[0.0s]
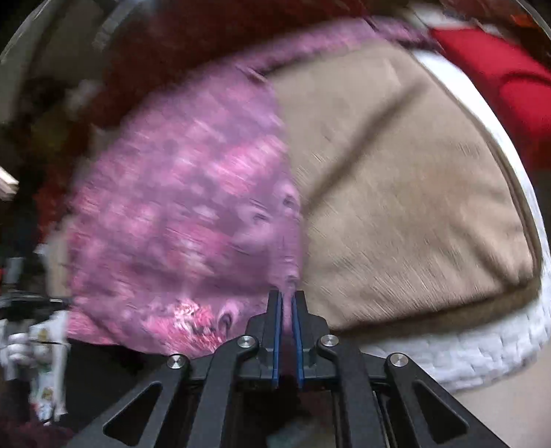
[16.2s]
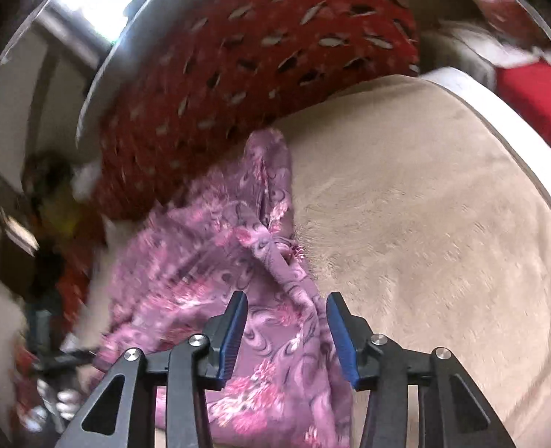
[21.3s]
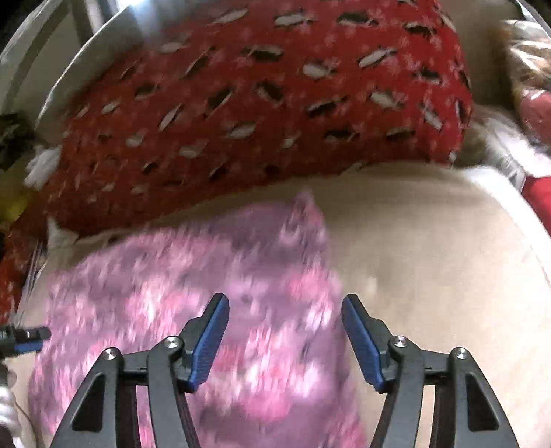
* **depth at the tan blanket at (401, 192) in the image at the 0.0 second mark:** 13.9 cm
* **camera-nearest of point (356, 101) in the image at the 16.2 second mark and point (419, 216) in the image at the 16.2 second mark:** point (419, 216) in the image at the 16.2 second mark
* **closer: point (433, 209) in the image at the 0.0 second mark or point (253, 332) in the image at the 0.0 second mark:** point (253, 332) in the image at the 0.0 second mark
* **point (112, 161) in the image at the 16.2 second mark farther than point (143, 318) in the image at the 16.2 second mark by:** 23.9 cm
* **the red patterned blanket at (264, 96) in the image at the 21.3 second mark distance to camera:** 26.5 cm
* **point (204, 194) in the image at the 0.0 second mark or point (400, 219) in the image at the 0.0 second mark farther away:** point (204, 194) in the image at the 0.0 second mark
